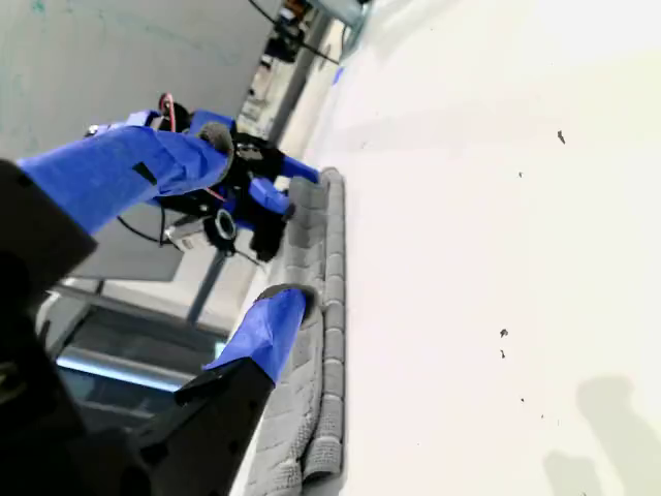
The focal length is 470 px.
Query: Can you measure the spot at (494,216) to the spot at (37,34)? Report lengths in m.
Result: About 0.691 metres.
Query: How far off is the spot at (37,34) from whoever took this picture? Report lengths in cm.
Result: 64.0 centimetres from the camera.
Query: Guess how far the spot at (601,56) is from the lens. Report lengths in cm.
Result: Depth: 21.0 centimetres.
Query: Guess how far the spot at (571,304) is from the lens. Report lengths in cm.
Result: 17.5 centimetres, roughly.
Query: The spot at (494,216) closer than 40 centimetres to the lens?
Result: Yep.
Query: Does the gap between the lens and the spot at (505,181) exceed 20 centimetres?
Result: Yep.
